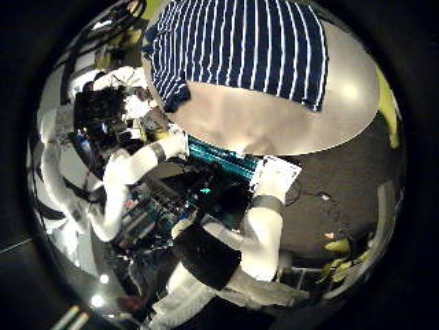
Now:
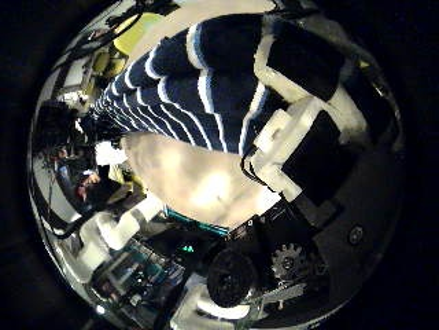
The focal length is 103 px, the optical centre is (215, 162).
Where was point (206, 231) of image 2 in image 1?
[229, 174]
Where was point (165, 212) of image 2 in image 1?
[186, 152]
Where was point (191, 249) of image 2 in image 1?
[209, 190]
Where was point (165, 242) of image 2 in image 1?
[182, 182]
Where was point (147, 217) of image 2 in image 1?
[167, 152]
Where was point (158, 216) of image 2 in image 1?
[177, 157]
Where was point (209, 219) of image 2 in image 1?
[236, 145]
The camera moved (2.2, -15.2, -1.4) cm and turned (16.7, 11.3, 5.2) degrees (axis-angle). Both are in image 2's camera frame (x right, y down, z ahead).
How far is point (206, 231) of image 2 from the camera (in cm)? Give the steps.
Same point in image 1: (229, 174)
Lens distortion: too large to triangulate
Depth ≈ 43.2 cm
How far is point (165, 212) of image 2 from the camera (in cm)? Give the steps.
Same point in image 1: (186, 152)
Lens distortion: too large to triangulate
Depth ≈ 48.3 cm
